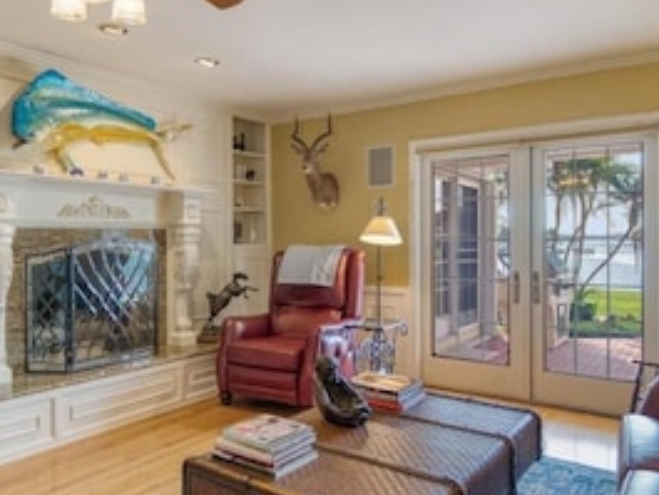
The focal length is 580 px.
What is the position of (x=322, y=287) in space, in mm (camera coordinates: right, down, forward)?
(-84, 291, 4375)

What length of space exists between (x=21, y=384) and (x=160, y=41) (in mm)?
2190

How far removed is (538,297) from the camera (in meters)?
4.30

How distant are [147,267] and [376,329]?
1.75 m

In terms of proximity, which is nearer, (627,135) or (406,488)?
(406,488)

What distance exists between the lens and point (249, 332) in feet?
13.9

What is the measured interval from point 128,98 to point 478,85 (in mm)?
2626

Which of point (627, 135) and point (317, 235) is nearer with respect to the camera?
point (627, 135)

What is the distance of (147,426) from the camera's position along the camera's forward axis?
3.65 meters

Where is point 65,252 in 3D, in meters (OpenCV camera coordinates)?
(-1.74, 0.03, 3.67)

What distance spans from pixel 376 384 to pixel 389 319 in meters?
2.39

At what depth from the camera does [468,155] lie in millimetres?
4590

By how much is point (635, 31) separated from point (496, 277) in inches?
73.3

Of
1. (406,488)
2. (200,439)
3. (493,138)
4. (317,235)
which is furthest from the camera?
(317,235)

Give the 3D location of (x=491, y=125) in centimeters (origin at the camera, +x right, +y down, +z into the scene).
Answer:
(117, -91, 441)

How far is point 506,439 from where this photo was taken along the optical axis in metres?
2.18

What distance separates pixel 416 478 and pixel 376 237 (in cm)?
262

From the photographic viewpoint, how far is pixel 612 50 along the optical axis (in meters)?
3.79

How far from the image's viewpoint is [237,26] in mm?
3179

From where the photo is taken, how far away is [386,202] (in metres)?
4.89

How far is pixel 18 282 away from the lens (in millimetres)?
3662

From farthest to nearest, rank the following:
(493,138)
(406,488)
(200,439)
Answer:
(493,138) → (200,439) → (406,488)
